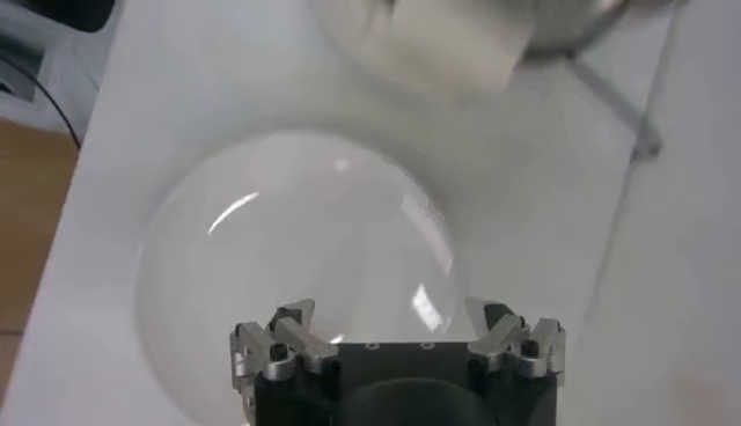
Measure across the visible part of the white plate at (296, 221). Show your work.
Actual size: about 30.3 cm
Edge pixels: (139, 326), (430, 202)
Apparent size = sqrt((430 - 139)^2 + (326 - 202)^2) = 316 px
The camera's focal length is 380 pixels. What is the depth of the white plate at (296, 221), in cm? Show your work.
Depth = focal length * actual size / apparent size = 380 * 30.3 / 316 = 36.4 cm
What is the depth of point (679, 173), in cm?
50.5
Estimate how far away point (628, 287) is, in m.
0.495
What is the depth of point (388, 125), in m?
0.406
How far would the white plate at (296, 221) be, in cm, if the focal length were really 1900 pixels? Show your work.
Depth = focal length * actual size / apparent size = 1900 * 30.3 / 316 = 182.2 cm
